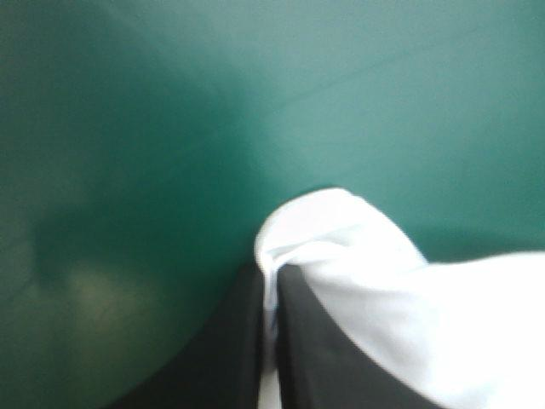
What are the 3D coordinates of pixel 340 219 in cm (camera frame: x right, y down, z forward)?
(2.0, 1.0, 11.8)

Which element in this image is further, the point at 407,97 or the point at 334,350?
the point at 407,97

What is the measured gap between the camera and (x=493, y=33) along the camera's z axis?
114 mm

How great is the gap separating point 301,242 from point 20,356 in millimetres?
83

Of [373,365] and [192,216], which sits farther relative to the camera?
[192,216]

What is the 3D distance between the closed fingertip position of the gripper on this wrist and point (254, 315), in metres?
0.032

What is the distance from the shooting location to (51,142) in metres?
0.106

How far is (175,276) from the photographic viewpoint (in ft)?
0.385

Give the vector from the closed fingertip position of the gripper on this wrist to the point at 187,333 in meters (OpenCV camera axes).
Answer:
(-0.025, 0.011, 0.001)

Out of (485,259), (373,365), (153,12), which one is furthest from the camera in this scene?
(485,259)

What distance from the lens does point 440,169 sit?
120mm

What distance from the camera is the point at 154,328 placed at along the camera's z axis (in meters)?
0.120

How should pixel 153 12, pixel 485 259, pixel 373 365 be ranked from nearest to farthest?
pixel 373 365 → pixel 153 12 → pixel 485 259

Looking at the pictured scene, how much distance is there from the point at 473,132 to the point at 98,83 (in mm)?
101

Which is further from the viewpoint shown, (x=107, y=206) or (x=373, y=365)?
(x=107, y=206)

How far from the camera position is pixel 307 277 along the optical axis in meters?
0.120

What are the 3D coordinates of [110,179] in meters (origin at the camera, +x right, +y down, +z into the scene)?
(-0.041, -0.001, 0.109)

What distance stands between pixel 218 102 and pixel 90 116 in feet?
0.104

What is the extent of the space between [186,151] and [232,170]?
0.013 meters

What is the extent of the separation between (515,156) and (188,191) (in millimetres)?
93

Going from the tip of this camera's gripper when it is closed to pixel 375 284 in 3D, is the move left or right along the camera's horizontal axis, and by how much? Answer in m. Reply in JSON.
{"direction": "right", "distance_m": 0.029}

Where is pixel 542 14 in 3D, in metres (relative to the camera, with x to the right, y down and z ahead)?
(0.073, -0.045, 0.114)

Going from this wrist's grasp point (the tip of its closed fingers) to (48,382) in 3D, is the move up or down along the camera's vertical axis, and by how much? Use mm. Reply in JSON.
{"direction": "down", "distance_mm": 24}

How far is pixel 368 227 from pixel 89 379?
0.295 feet

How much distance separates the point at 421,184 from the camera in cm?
12.0

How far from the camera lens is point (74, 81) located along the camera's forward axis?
0.340 ft

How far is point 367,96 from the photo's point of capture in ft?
0.371
